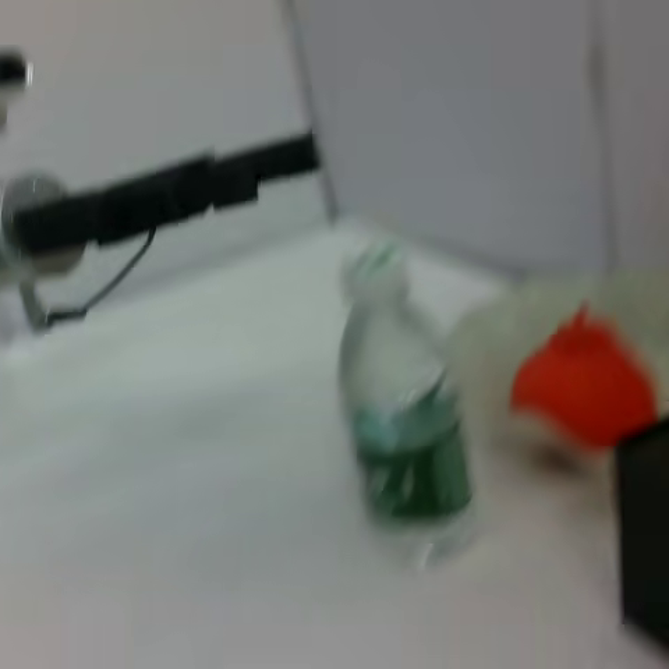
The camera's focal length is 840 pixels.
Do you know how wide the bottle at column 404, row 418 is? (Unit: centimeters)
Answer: about 5.9cm
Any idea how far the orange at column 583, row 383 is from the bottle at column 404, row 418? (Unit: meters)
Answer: about 0.132m
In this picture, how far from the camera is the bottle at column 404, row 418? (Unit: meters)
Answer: about 0.426m
